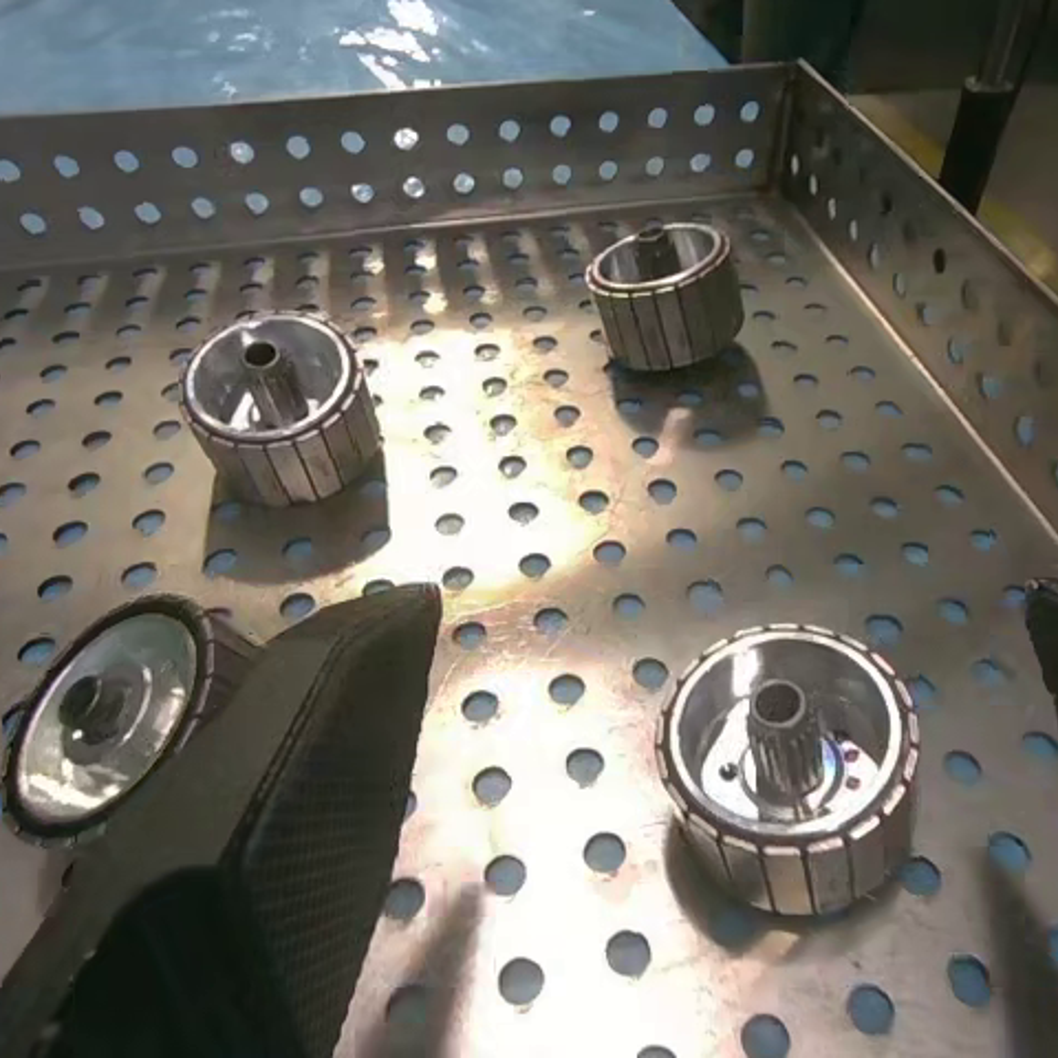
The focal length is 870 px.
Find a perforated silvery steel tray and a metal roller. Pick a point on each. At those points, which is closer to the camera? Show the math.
Perforated silvery steel tray: pixel (913, 441), depth ≈ 19.7 cm
Metal roller: pixel (785, 737), depth ≈ 12.6 cm
Depths: 12.6 < 19.7
Closer: metal roller
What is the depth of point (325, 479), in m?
0.18
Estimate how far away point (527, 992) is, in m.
0.12
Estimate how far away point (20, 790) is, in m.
0.13
